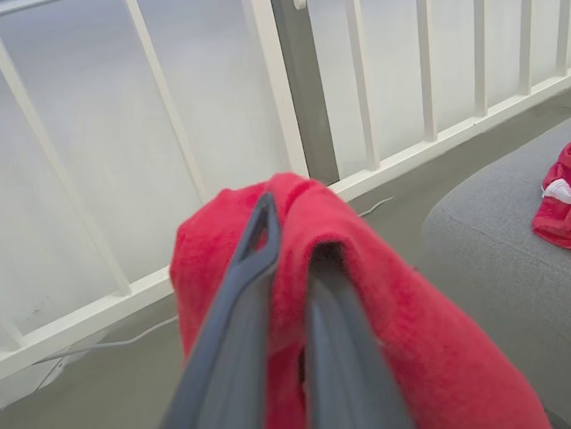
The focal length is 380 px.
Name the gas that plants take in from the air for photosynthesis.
Carbon dioxide
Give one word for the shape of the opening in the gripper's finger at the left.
Triangular
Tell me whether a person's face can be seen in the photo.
No, no face is visible.
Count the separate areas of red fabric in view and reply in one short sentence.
There are two separate areas of red fabric.
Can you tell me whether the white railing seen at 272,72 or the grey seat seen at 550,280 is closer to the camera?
grey seat
